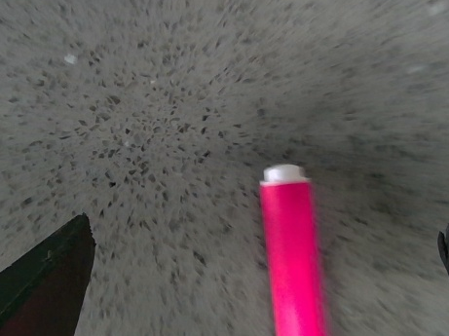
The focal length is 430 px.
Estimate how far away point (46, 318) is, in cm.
7.8
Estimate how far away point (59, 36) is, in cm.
14.8
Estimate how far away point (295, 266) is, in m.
0.119
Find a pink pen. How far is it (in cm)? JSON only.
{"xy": [290, 227], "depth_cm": 12.0}
